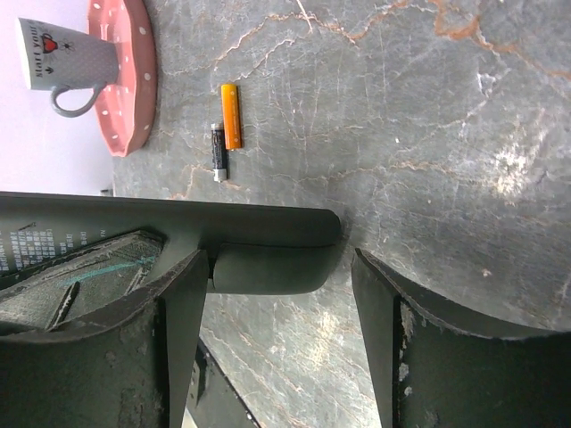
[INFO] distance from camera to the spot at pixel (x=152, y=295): 9.5 centimetres
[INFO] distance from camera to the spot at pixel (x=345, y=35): 16.0 centimetres
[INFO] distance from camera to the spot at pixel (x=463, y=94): 12.5 centimetres
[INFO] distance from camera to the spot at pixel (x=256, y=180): 23.5 centimetres
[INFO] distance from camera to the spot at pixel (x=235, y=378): 30.6 centimetres
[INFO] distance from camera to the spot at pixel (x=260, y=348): 26.5 centimetres
